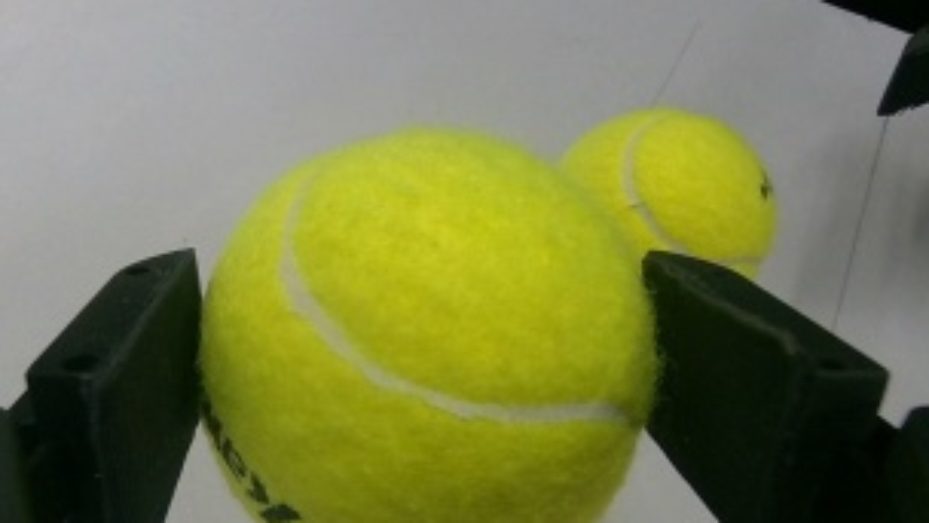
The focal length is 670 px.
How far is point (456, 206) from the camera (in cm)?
6.8
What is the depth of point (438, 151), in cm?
7.3
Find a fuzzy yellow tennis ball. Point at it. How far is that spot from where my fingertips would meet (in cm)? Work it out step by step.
Where the fingertips would meet: pixel (404, 326), depth: about 10.8 cm
Fuzzy yellow tennis ball: pixel (670, 169), depth: about 17.4 cm
Ahead = object depth - fingertip depth = 17.4 - 10.8 = 6.6 cm
Right of the fingertips: about 7.3 cm
Down from the fingertips: about -4.4 cm
Distance = sqrt(ahead^2 + right^2 + down^2) = sqrt(6.6^2 + 7.3^2 + (-4.4)^2) = 10.8 cm
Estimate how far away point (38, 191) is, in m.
0.222
